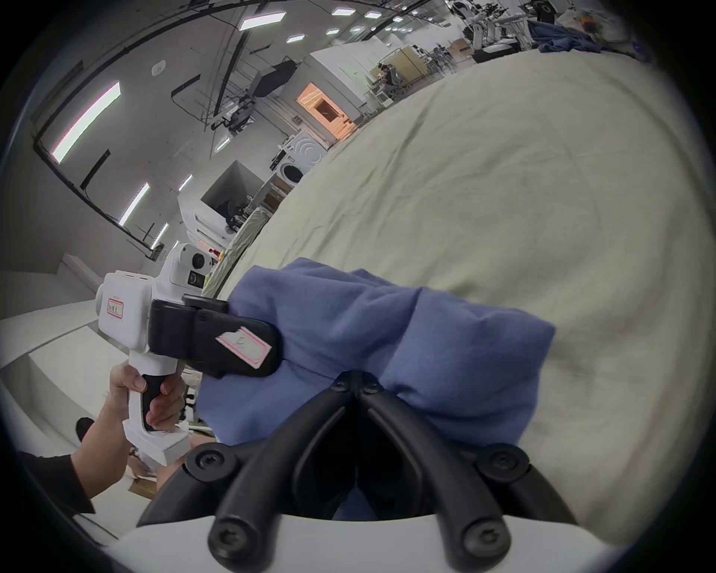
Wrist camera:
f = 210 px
Prompt: Could you estimate how far the point at column 358, row 305 is from the camera?
Response: Approximately 10.4 cm.

Prompt: Along the viewing direction, how far away is the point at column 305, row 288?
Response: I'd say 11.9 cm.

Prompt: Is it the point at column 233, row 185 or the point at column 235, row 346 that's closer to the camera?
Response: I'd say the point at column 235, row 346.

